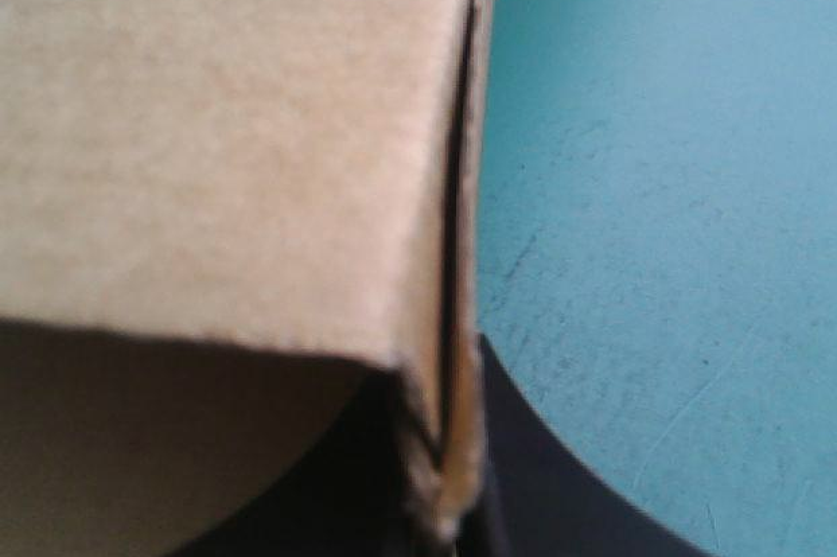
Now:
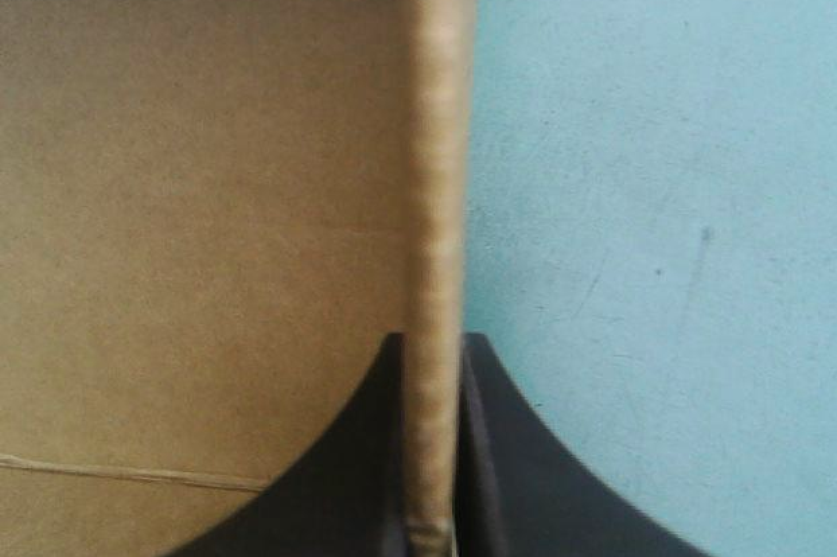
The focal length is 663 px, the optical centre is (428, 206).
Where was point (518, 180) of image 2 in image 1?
[633, 447]
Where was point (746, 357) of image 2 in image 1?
out of view
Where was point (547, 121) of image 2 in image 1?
[681, 347]
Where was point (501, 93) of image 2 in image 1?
[603, 287]
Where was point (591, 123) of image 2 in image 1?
[759, 363]
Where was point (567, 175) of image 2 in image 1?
[722, 453]
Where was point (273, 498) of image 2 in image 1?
on the gripper
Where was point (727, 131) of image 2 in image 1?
out of view
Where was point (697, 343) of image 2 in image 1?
out of view
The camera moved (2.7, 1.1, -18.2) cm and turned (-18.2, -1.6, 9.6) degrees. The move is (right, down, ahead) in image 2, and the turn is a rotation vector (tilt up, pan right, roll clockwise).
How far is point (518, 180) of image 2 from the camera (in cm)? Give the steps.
Match in image 1: (633, 447)
Lens distortion: small
Without the rotation = (633, 447) rotated by (18.2, 1.6, -9.6) degrees = (661, 192)
Shift in x = 661 - 518 = 143 px
Pixels from centre = 661 - 428 = 233 px
Depth = (focal length × move right - pixels from centre × move ahead) / shift = (663 × 2.7 - 233 × (-18.2)) / 143 = (1790.1 - (-4240.6)) / 143 = 6030.7 / 143 = 42.2 cm
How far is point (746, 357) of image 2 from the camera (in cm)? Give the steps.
Match in image 1: out of view, so can't triangulate
Depth by eye ≈ 38.2 cm
